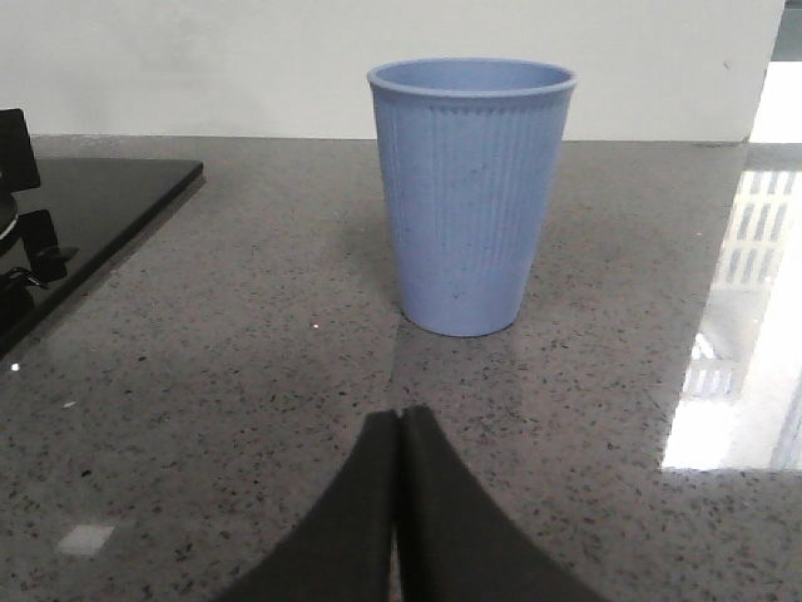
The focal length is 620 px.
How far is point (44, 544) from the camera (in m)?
0.177
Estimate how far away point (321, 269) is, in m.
0.331
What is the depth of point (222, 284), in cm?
31.4
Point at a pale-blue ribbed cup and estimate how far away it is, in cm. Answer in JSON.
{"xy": [469, 128], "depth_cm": 21.5}
